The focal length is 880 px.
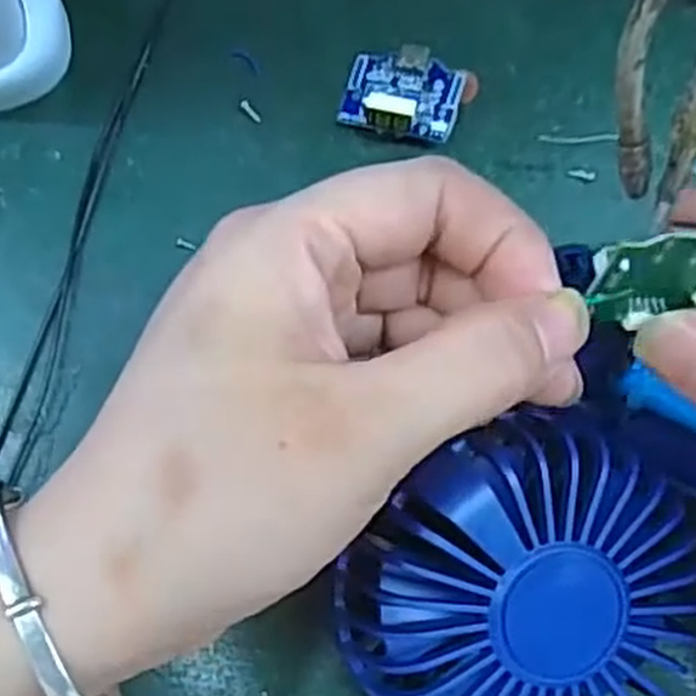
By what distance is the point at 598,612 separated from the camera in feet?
0.694

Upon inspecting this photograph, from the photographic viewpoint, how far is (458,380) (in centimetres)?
17.1

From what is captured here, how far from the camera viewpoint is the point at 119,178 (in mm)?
255

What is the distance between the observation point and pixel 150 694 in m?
0.232

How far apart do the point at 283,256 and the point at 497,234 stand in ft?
0.158

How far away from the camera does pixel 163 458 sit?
160 millimetres

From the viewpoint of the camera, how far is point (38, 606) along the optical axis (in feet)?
0.522

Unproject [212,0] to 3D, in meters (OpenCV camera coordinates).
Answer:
(-0.040, -0.097, 0.264)

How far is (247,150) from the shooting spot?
10.31 inches

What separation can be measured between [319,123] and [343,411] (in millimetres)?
125

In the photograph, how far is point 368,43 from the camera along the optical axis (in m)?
0.267

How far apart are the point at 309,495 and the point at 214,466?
19mm

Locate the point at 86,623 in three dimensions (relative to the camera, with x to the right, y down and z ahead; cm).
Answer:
(-5.1, 5.4, 16.0)

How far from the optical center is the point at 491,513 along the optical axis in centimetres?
20.4

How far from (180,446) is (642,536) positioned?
116 mm

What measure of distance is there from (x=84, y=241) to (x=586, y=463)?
0.146 metres

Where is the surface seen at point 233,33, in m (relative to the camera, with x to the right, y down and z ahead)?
(-0.035, -0.087, 0.264)

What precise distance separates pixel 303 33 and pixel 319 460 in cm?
15.0
